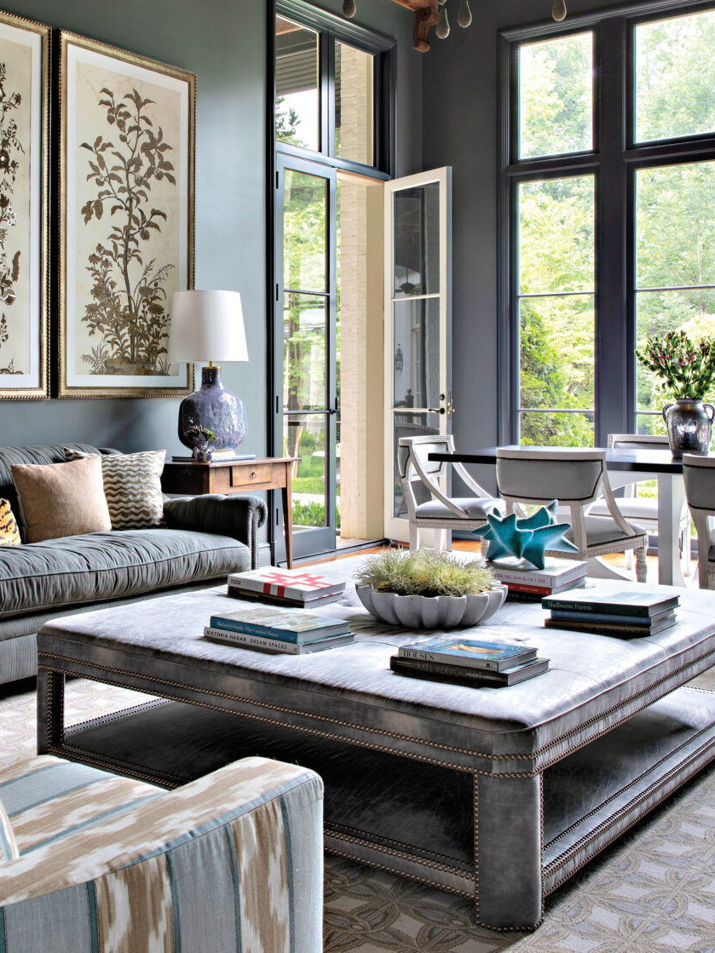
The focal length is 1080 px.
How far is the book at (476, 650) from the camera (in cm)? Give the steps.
Edges: (406, 644), (530, 661)
Physical size: about 25.4 cm
Apparent size = sqrt((530 - 406)^2 + (661 - 644)^2) = 125 px
Distance = focal length * physical size / apparent size = 1080 * 25.4 / 125 = 219.5 cm
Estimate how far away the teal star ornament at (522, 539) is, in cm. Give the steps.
Edges: (475, 529), (570, 529)
Physical size: about 28.7 cm
Apparent size = 570 - 475 = 95 px
Distance = focal length * physical size / apparent size = 1080 * 28.7 / 95 = 326.3 cm
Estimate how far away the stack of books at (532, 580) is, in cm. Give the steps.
Edges: (493, 577), (587, 570)
Physical size: about 26.8 cm
Apparent size = sqrt((587 - 493)^2 + (577 - 570)^2) = 94 px
Distance = focal length * physical size / apparent size = 1080 * 26.8 / 94 = 307.9 cm
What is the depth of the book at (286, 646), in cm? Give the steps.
Edges: (202, 635), (352, 642)
Physical size: about 34.1 cm
Apparent size = sqrt((352 - 202)^2 + (642 - 635)^2) = 150 px
Distance = focal length * physical size / apparent size = 1080 * 34.1 / 150 = 245.5 cm
